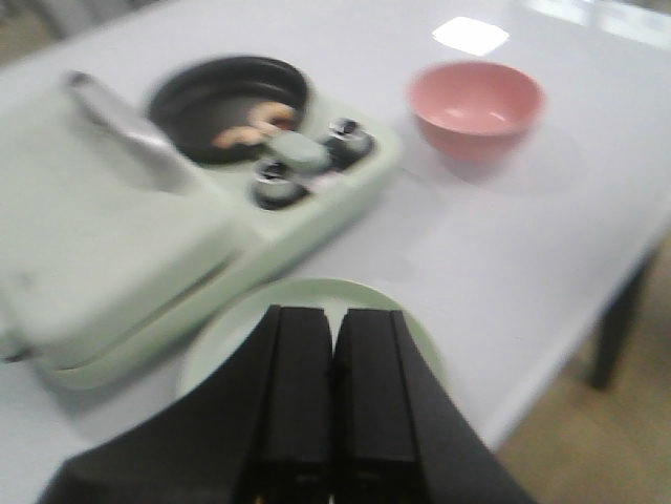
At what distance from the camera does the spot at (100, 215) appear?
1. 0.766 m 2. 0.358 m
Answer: 2
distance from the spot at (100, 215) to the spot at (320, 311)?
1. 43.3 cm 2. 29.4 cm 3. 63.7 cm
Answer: 2
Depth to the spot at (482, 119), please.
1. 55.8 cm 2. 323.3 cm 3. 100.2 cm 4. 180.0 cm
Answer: 1
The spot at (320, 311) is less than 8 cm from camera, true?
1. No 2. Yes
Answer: 1
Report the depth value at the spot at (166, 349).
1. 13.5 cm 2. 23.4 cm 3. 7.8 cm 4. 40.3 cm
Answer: 4
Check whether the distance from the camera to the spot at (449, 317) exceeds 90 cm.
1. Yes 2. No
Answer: 2
